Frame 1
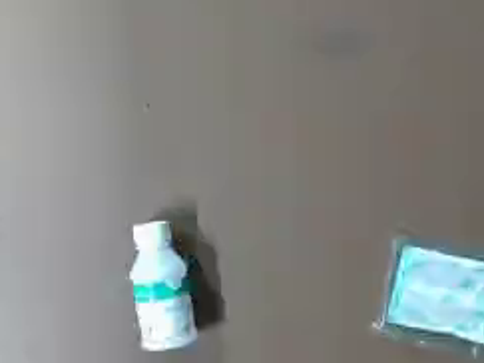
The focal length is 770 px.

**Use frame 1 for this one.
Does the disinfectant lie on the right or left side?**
left

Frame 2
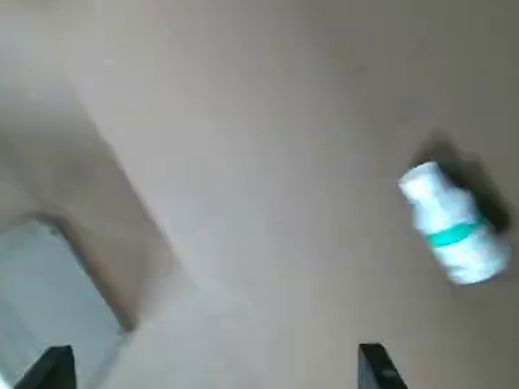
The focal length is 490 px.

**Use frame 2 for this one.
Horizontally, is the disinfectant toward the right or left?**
right

